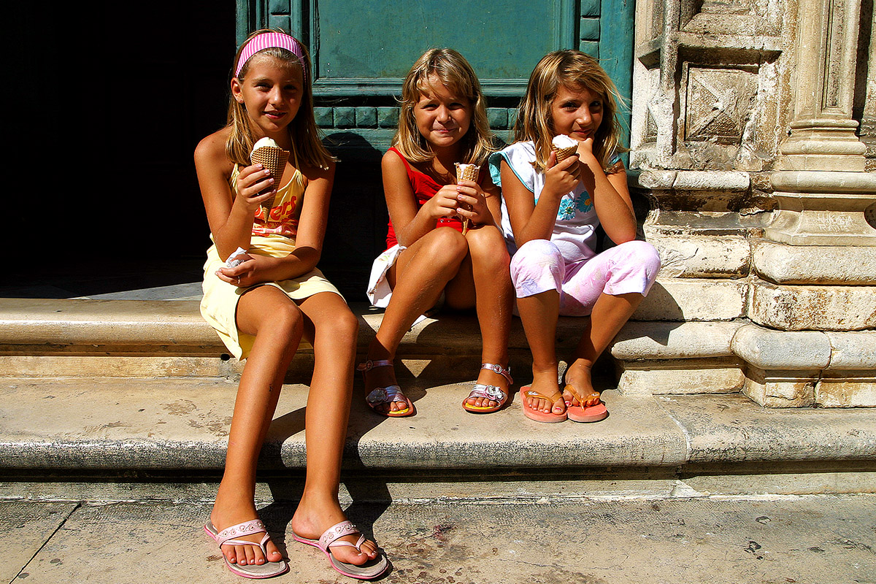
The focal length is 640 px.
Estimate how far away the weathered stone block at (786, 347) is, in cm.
240.2
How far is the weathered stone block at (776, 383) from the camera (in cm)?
245.3
